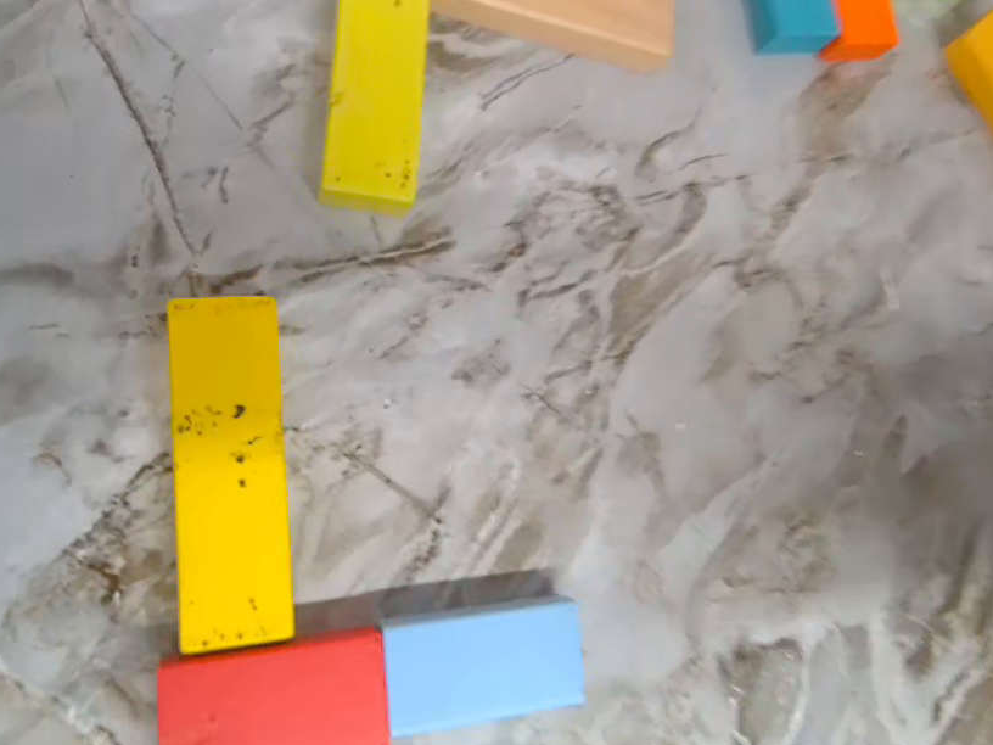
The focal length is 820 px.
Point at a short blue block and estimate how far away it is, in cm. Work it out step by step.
Position in the image: (486, 664)
Endpoints: (386, 679), (582, 653)
Size in the image = √((582 - 386)² + (679 - 653)²) = 198 px
True size ≈ 5.9 cm
Depth = focal length · true size / size in the image = 820 · 5.9 / 198 = 24.4 cm
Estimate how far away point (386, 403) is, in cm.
25.5
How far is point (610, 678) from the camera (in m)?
0.26
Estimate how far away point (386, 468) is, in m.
0.25
